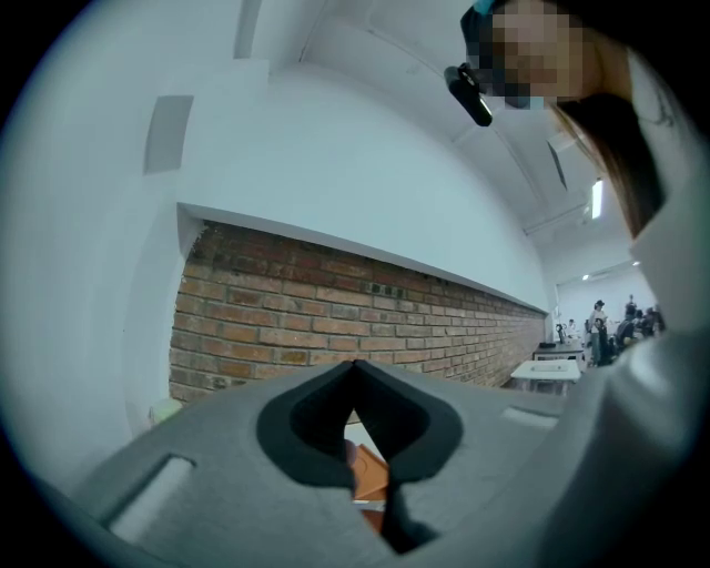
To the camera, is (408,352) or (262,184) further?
(408,352)

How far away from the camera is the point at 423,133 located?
1.112 metres

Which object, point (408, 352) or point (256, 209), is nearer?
point (256, 209)

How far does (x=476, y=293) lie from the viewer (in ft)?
3.604

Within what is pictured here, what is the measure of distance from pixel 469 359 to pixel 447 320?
373 millimetres

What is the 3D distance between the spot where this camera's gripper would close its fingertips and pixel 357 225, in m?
0.523

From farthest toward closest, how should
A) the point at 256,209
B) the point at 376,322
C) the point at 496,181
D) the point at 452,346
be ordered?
the point at 496,181
the point at 452,346
the point at 376,322
the point at 256,209

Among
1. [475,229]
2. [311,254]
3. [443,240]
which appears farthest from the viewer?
[475,229]

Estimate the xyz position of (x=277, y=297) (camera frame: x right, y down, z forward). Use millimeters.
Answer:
(-260, 57, 545)

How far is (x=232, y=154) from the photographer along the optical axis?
16.31 inches

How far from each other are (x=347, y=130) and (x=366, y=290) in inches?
31.84

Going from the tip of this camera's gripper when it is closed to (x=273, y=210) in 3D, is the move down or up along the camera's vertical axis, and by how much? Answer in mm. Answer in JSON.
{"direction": "up", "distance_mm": 266}

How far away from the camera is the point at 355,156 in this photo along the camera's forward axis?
2.142 feet

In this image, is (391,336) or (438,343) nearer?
(391,336)

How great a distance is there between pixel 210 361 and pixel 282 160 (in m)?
0.717

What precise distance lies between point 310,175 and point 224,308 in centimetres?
53.8

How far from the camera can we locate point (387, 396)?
0.227 feet

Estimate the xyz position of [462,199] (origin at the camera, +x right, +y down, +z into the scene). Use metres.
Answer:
(0.812, -0.618, 1.058)

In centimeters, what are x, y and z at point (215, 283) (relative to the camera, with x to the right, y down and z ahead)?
(-45.5, 0.7, 46.4)

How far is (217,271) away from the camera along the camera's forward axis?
1.553ft

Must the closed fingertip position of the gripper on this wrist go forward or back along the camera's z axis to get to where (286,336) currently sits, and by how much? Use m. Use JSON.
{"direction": "forward", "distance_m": 0.419}

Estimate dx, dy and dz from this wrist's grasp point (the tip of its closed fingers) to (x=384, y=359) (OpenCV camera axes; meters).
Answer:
(0.121, 0.279, 0.552)

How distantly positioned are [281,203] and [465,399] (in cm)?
57.0

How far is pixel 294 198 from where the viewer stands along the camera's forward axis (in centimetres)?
48.8

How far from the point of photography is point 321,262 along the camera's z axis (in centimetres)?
63.9

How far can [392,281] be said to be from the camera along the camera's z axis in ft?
2.512

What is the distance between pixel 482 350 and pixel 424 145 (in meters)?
1.605
